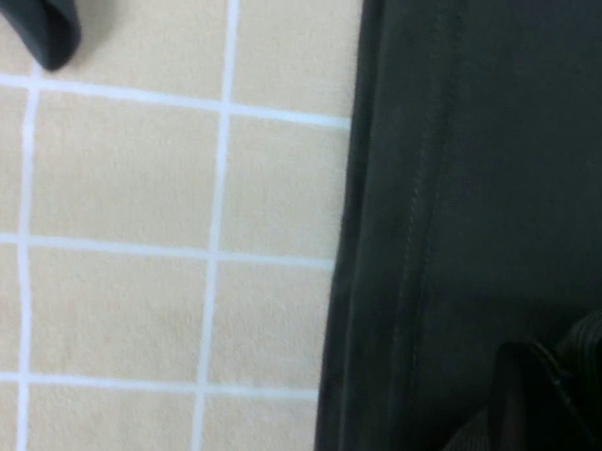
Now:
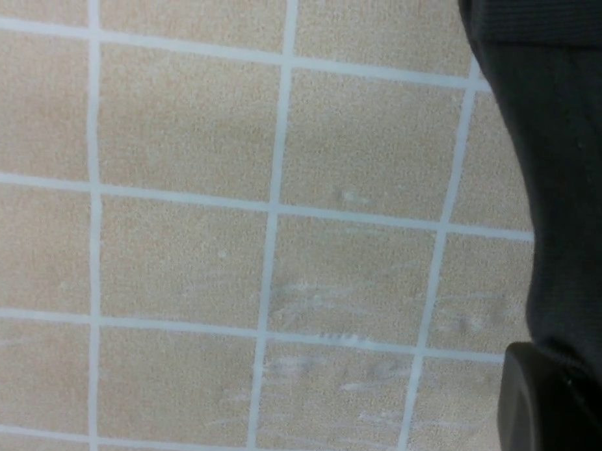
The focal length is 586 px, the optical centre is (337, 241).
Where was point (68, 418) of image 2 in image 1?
out of view
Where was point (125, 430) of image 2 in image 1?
out of view
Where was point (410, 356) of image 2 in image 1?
out of view
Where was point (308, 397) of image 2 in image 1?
out of view
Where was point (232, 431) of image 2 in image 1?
out of view
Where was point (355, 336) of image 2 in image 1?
out of view
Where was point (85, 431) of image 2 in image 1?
out of view
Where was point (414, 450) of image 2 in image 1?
out of view
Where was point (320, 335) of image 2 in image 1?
out of view
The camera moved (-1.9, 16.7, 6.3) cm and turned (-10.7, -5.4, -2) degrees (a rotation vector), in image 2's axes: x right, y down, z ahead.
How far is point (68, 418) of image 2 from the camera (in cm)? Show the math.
Match in image 1: out of view, so can't triangulate
Depth ~ 18.4 cm
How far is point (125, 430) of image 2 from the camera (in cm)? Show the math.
Match in image 1: out of view, so can't triangulate
Depth ~ 18.6 cm
